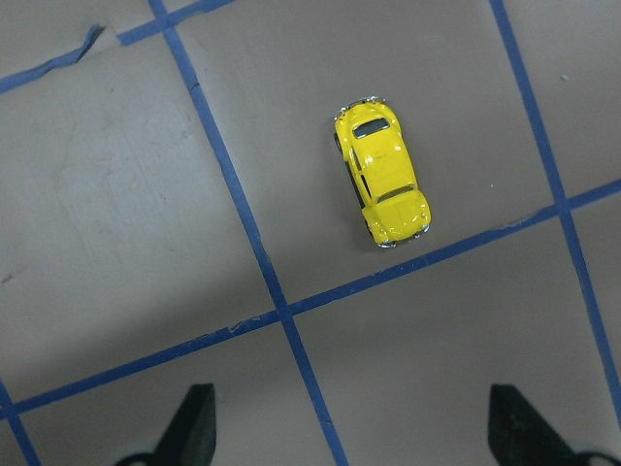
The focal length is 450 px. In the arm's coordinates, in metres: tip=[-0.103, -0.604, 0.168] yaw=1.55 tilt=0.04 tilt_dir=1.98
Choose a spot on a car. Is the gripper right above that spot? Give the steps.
Car: at (367, 128)
Where the gripper would land: (322, 281)
Error right in the image ≈ 0.033 m
Error up in the image ≈ 0.117 m
Image right, in the arm's axes = (cos(yaw), sin(yaw)) = (cos(1.55), sin(1.55)) = (0.021, 1.000)
Image up, in the arm's axes = (-sin(yaw), cos(yaw)) = (-1.000, 0.021)
Move = error right × image right + error up × image up = 0.033 × (0.021, 1.000) + 0.117 × (-1.000, 0.021) = (-0.116, 0.035) m
Target = tip + move = (-0.103, -0.604) + (-0.116, 0.035) = (-0.219, -0.569) m
Length of the move = √((-0.116)² + 0.035²) = 0.121 m
Lined up (within 0.02 m)? 0.121 ≥ 0.02, so no
